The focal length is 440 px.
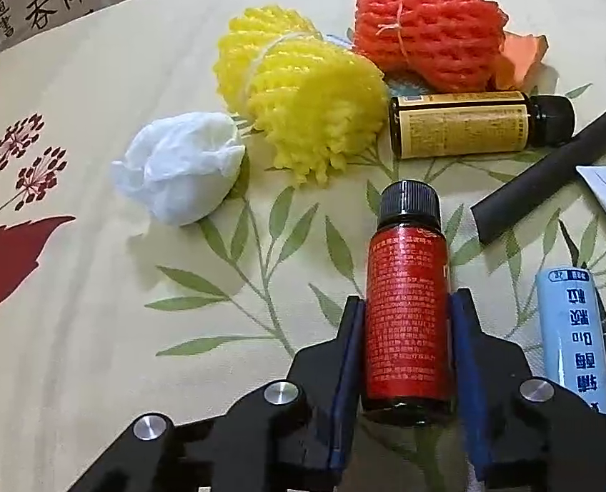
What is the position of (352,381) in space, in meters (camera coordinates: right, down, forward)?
(0.010, 0.029, 0.091)

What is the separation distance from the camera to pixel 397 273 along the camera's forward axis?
11.3 cm

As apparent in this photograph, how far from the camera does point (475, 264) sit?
13.3 centimetres

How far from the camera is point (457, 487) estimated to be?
9.8 centimetres

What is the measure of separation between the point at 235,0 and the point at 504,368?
311mm

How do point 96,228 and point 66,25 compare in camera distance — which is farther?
point 66,25

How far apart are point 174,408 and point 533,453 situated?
10.5 centimetres

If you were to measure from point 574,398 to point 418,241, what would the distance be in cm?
6.1

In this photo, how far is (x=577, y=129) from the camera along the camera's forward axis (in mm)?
154

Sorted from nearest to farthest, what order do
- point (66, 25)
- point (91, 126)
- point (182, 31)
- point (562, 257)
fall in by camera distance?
point (562, 257)
point (91, 126)
point (182, 31)
point (66, 25)

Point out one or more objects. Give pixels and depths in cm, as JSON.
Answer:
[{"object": "floral tablecloth", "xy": [44, 293], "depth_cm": 16.7}, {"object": "black cap", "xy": [411, 203], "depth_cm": 12.7}]

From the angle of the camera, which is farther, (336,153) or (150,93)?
(150,93)

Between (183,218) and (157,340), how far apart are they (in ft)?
0.147

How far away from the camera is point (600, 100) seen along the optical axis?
0.529 feet

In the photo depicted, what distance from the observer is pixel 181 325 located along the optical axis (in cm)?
14.5

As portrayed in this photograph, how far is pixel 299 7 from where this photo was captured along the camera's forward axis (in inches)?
10.33

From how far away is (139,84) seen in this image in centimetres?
24.5

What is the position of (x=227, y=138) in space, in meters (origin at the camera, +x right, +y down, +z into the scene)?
(-0.029, -0.038, 0.157)
